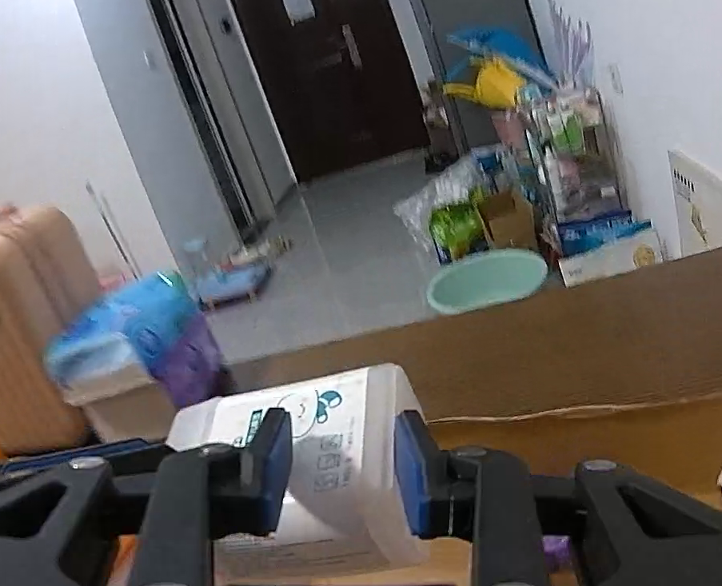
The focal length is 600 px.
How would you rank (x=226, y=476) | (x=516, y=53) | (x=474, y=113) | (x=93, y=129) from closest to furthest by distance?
(x=226, y=476) → (x=516, y=53) → (x=93, y=129) → (x=474, y=113)

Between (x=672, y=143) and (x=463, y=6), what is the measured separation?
1708 mm

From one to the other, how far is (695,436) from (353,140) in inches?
182.24

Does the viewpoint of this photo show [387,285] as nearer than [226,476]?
No

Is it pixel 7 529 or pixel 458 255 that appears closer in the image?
pixel 7 529

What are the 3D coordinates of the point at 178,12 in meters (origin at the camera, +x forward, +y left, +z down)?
(3.639, 1.247, -1.933)

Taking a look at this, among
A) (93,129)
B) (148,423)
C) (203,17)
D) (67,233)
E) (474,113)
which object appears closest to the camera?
(148,423)

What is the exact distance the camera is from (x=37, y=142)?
2.587 metres

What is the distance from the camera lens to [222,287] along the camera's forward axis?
2.970 m

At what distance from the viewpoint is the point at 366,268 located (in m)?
2.903

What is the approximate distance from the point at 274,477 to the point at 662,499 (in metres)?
0.067

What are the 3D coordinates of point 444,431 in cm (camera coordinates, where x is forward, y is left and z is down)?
(31.9, -4.6, 7.6)

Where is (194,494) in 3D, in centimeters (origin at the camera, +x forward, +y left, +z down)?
(8.1, 2.4, 2.9)

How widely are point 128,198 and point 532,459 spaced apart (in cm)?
272.2

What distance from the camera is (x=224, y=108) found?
154.88 inches

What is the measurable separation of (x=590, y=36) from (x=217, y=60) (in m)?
2.969

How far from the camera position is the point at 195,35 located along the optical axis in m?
3.764

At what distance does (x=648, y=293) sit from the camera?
1.578 feet

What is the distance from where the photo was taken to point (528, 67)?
6.741 ft

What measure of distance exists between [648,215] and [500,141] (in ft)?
4.410

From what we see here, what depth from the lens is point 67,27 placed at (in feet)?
7.700

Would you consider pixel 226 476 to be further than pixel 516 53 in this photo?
No

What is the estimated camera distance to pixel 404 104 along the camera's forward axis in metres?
4.519
